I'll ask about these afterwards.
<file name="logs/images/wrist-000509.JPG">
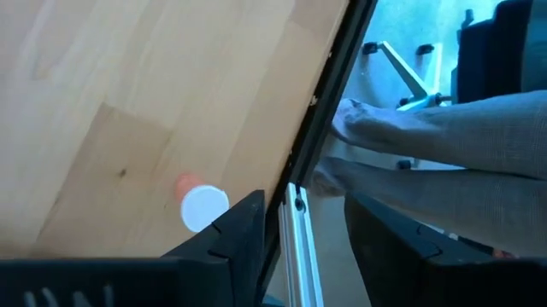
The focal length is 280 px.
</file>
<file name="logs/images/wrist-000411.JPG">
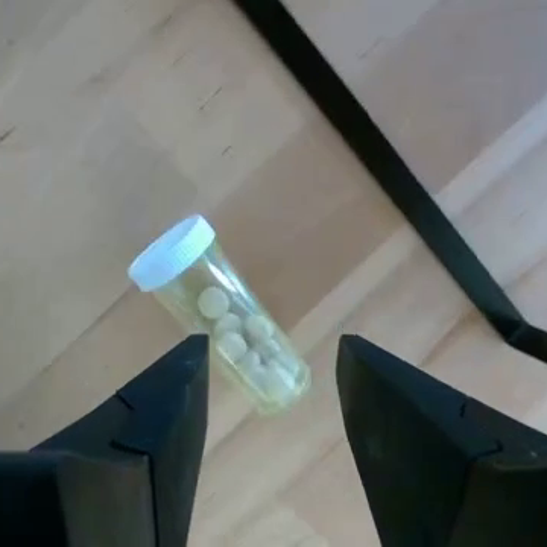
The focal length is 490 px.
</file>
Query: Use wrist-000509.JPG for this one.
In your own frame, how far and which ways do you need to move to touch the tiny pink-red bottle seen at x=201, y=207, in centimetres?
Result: 4.9 cm to the left, 1.9 cm down, 2.9 cm forward
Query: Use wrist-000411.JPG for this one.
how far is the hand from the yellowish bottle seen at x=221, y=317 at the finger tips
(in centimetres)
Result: Around 4.0 cm
